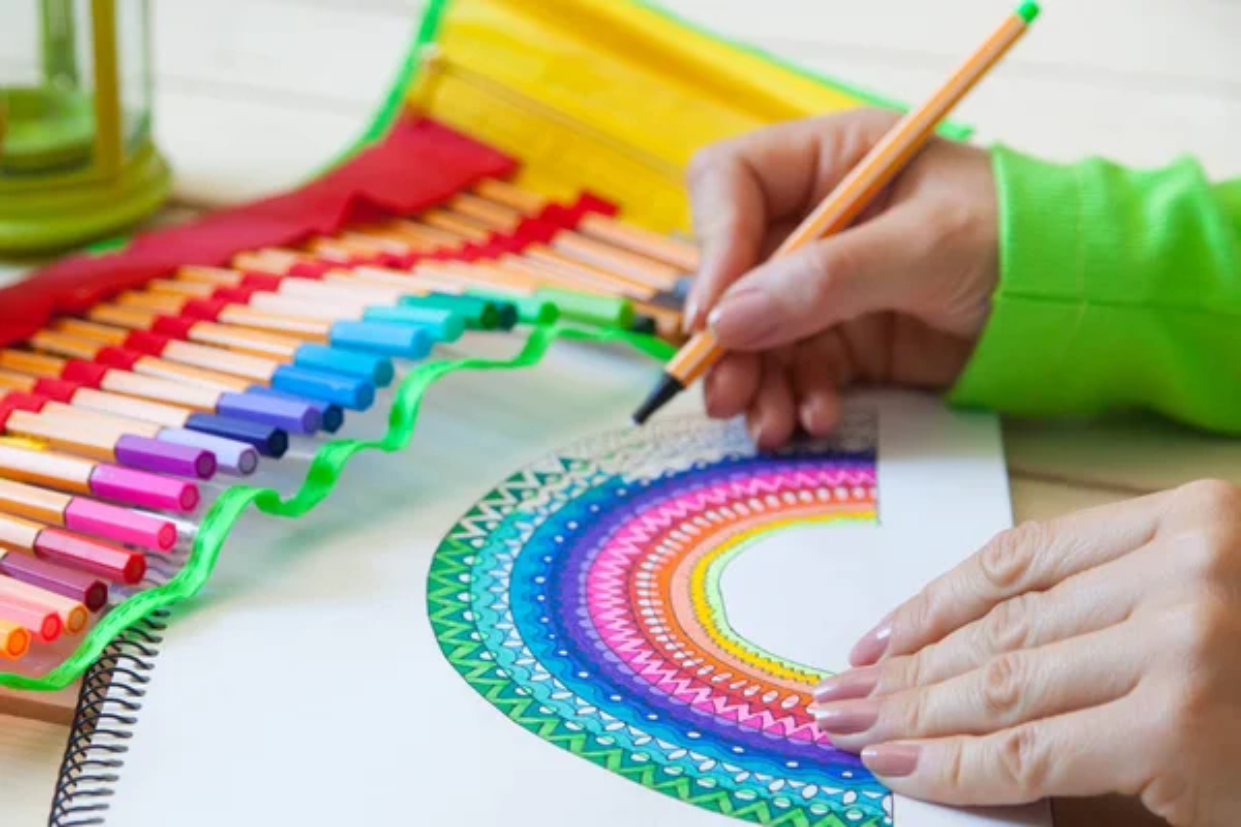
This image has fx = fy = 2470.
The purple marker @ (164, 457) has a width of 0.9 centimeters.
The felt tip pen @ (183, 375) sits 80.7 centimeters from the camera.
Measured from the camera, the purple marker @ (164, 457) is 75.1 centimeters away.
